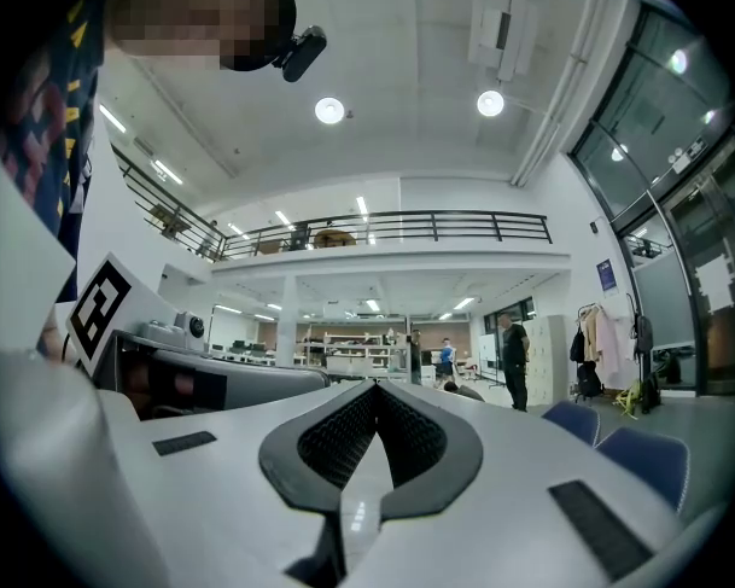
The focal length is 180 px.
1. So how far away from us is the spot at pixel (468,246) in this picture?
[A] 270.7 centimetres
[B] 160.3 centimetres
A
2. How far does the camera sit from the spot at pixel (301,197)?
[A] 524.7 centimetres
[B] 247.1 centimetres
A
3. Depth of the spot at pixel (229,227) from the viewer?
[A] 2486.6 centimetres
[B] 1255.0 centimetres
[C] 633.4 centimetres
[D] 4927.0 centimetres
C
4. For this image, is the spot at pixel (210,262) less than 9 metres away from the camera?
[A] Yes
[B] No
A
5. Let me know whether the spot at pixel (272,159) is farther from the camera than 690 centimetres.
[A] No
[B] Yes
A
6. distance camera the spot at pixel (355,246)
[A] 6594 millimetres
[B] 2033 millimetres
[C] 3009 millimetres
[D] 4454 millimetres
C
